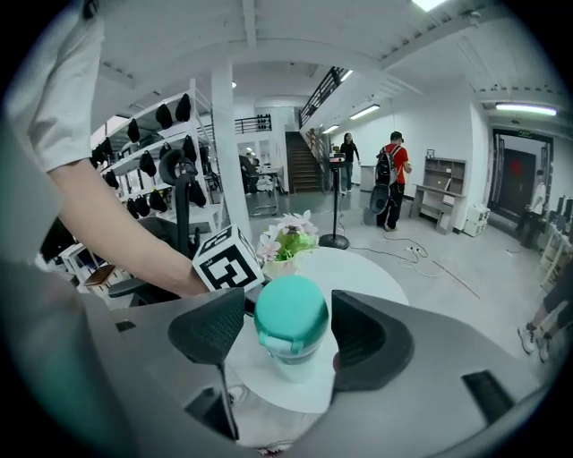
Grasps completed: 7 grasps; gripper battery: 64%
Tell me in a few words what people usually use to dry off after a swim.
A towel
How far apart, point to point, are the surface at <375, 196> and the surface at <226, 143>, in metres? Use a full sentence.
The direct distance between the surface at <375, 196> and the surface at <226, 143> works out to 2.38 m.
In this image, which is closer: the teal drink bottle at <291, 316> or the surface at <257, 218>? Use a full sentence.
In this photo, of the teal drink bottle at <291, 316> and the surface at <257, 218>, the one closer to the camera is the teal drink bottle at <291, 316>.
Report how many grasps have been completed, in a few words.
7 grasps
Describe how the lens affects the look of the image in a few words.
Wide fisheye view with dark corners
What is the depth value of the surface at <374, 198>, in metres? Use a full sentence.
Relative to the camera, the surface at <374, 198> sits at a depth of 2.05 m.
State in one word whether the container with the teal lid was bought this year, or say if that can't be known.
Unknown
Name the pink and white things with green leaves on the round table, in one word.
Flowers
From the teal drink bottle at <291, 316>, how far is the surface at <187, 226>, in metres? Use a full sentence.
The vector from the teal drink bottle at <291, 316> to the surface at <187, 226> has a length of 0.67 m.
